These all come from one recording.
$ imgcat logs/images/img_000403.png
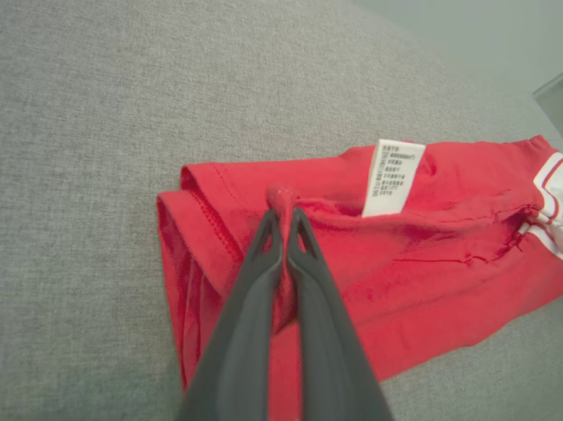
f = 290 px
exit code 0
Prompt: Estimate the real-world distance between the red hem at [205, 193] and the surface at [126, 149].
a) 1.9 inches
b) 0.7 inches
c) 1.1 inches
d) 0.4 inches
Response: a

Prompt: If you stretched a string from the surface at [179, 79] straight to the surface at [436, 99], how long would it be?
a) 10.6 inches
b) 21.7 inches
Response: a

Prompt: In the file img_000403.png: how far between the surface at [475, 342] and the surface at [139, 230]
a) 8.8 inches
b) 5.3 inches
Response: a

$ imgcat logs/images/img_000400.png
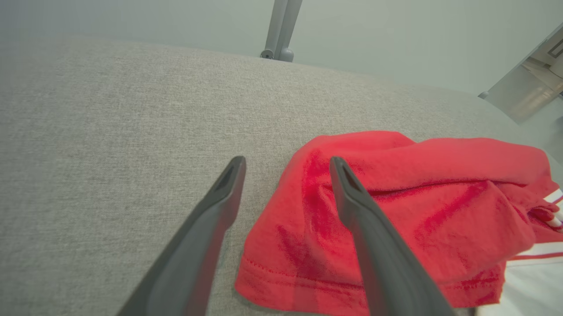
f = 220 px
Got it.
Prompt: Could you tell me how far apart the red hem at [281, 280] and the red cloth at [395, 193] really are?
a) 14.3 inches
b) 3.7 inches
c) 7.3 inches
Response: b

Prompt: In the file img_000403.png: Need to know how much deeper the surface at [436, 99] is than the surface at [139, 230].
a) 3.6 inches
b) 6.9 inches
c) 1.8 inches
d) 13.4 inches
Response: b

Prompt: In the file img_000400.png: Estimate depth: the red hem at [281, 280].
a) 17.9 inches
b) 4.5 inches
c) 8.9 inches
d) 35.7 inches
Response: b

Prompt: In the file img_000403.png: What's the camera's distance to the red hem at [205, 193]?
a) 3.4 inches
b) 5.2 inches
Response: b

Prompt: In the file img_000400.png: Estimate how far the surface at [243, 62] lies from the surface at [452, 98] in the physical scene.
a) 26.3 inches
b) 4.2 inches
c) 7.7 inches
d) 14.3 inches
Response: d

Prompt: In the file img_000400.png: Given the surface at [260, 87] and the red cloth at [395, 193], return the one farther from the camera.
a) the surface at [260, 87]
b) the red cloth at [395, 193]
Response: a

